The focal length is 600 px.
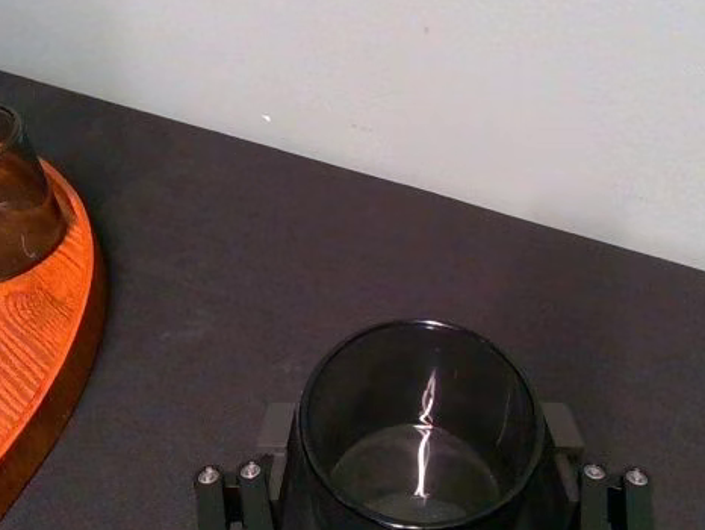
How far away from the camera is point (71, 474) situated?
22.6 cm

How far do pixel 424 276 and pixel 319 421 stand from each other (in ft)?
0.414

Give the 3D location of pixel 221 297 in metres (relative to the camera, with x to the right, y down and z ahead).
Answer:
(-0.062, 0.015, 0.289)

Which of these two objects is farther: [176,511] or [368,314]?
[368,314]

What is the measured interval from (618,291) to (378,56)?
0.563 ft

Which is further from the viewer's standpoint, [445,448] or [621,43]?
[621,43]

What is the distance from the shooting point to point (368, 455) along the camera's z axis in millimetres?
203

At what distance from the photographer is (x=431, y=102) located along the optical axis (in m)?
0.312

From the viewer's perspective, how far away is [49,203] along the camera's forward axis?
0.306 metres

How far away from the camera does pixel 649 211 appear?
291mm

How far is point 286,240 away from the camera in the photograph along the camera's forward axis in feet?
1.047

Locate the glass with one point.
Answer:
(421, 405)

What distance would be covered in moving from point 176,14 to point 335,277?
19.5cm

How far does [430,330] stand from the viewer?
19.0 cm

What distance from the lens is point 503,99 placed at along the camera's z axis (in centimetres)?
29.2

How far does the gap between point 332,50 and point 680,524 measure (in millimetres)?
271

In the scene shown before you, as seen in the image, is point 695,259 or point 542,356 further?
point 695,259

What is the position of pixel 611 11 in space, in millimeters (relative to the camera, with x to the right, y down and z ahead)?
(111, -109, 244)
